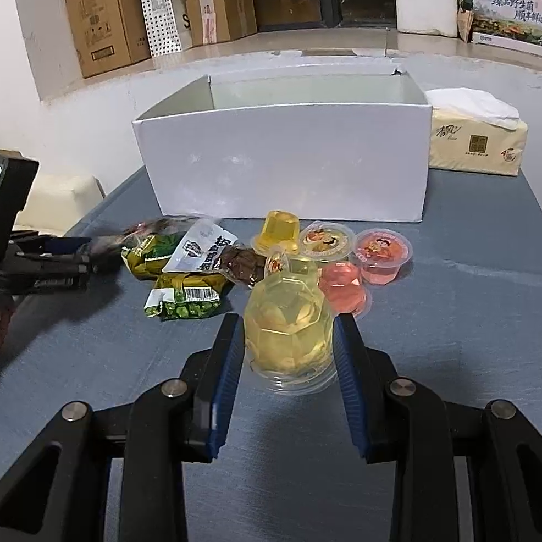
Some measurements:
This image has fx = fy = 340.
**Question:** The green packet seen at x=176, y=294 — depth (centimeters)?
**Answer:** Close to 24.8 cm.

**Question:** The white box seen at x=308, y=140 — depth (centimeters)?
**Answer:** Close to 28.5 cm.

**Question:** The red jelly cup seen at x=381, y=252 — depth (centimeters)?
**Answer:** Close to 24.9 cm.

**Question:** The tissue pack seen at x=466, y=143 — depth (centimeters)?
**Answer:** Close to 36.2 cm.

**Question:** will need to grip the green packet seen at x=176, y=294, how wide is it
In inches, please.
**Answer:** Close to 1.4 in.

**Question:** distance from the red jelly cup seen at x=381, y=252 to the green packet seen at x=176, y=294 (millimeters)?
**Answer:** Somewhere around 159 mm.

